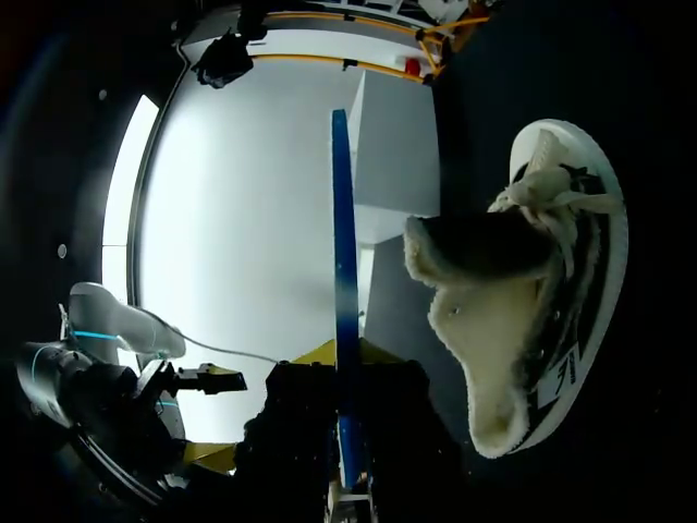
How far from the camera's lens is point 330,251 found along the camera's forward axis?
5.129 ft

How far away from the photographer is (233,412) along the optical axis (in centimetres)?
137.4

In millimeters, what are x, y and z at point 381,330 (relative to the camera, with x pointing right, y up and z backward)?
(80, -182, -566)

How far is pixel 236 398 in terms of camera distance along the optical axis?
4.532ft

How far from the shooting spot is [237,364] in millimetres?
1400

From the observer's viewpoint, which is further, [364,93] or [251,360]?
[251,360]

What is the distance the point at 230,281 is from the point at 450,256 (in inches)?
64.51

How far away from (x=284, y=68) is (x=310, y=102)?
1.732ft

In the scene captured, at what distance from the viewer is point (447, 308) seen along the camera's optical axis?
132 mm

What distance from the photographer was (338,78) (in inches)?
59.29

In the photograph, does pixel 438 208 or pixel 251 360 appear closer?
pixel 438 208

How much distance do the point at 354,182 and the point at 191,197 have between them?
164.9 centimetres

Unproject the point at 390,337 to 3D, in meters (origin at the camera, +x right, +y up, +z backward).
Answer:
(0.091, -0.176, -0.497)

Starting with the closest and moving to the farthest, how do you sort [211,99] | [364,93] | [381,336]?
1. [364,93]
2. [381,336]
3. [211,99]

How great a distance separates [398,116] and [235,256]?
4.735 feet

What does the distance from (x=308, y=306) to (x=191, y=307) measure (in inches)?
36.23

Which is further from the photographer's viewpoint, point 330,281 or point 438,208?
point 330,281

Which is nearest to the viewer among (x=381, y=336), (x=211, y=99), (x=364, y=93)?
(x=364, y=93)

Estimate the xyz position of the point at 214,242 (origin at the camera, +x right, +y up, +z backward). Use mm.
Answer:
(-966, 121, -1431)

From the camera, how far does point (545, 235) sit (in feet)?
0.26

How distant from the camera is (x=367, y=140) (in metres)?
0.32

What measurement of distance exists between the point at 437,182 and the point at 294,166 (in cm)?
138.2

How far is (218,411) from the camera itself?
1353 millimetres
